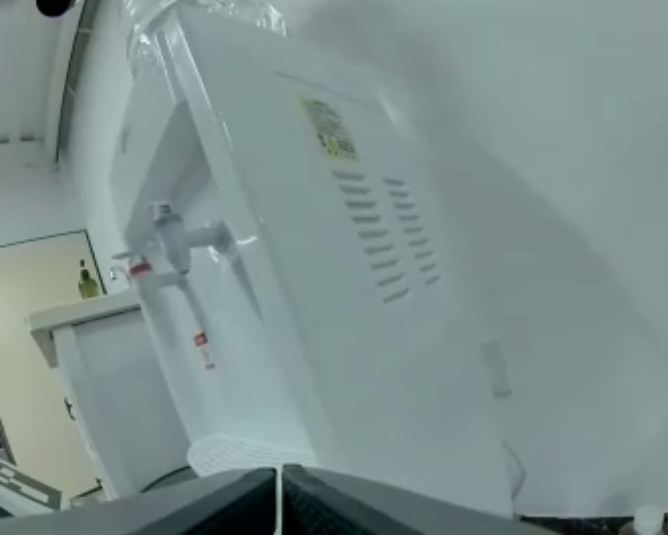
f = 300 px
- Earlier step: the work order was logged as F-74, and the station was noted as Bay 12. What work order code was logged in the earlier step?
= F-74
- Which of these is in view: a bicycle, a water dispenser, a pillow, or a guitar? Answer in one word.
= Dispenser
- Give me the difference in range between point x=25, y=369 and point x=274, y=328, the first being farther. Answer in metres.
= 0.898
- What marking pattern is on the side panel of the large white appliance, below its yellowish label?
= It has two columns of short, slanted vent slots.
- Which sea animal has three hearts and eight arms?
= An octopus has three hearts and eight arms.
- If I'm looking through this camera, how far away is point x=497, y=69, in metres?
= 0.375
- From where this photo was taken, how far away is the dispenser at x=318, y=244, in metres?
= 0.207
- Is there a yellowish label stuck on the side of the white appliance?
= Yes, a yellowish label is stuck on its side panel.
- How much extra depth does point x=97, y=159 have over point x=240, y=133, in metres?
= 1.242
